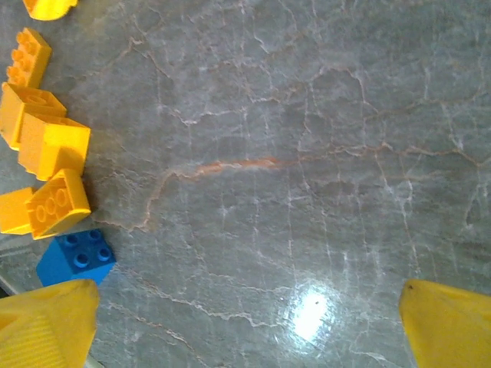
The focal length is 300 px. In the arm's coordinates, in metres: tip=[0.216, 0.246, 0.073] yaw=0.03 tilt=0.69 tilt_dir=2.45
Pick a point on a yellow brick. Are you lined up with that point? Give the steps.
Yellow brick: at (54, 141)
Spot straight below the gripper: (313, 253)
Error right in the picture: about -0.175 m
Error up in the picture: about 0.061 m
Picture right, in the arm's axes = (cos(yaw), sin(yaw)) = (cos(0.03), sin(0.03)) = (1.000, 0.030)
Picture up, in the arm's axes = (-sin(yaw), cos(yaw)) = (-0.030, 1.000)
Move = error right * picture right + error up * picture up = -0.175 * (1.000, 0.030) + 0.061 * (-0.030, 1.000) = (-0.177, 0.056) m
New position = tip + move = (0.216, 0.246) + (-0.177, 0.056) = (0.039, 0.302) m
Length of the move = sqrt((-0.177)^2 + 0.056^2) = 0.186 m
Lined up (within 0.02 m)? 0.186 >= 0.02, so no
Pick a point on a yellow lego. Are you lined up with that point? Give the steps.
Yellow lego: at (19, 100)
Spot straight below the gripper: (313, 253)
Error right in the picture: about -0.207 m
Error up in the picture: about 0.092 m
Picture right, in the arm's axes = (cos(yaw), sin(yaw)) = (cos(0.03), sin(0.03)) = (1.000, 0.030)
Picture up, in the arm's axes = (-sin(yaw), cos(yaw)) = (-0.030, 1.000)
Move = error right * picture right + error up * picture up = -0.207 * (1.000, 0.030) + 0.092 * (-0.030, 1.000) = (-0.210, 0.086) m
New position = tip + move = (0.216, 0.246) + (-0.210, 0.086) = (0.006, 0.332) m
Length of the move = sqrt((-0.210)^2 + 0.086^2) = 0.227 m
Lined up (within 0.02 m)? 0.227 >= 0.02, so no
